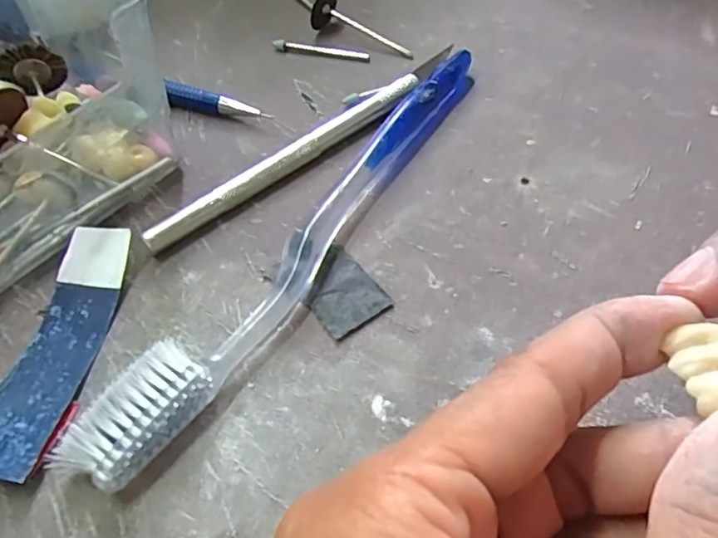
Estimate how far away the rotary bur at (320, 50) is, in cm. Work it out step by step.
Edge pixels: (272, 44), (370, 59)
Actual span across the line of sight ≈ 4.1 cm
Span in pixels = √((370 − 272)² + (59 − 44)²) = 99 px
Focal length ≈ 590 px
Distance = focal length × actual span / span in pixels = 590 × 4.1 / 99 = 24.4 cm
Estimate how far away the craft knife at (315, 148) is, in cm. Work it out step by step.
Edge pixels: (144, 243), (446, 58)
Actual span across the line of sight ≈ 12.3 cm
Span in pixels = √((446 − 144)² + (243 − 58)²) = 354 px
Distance = focal length × actual span / span in pixels = 590 × 12.3 / 354 = 20.5 cm
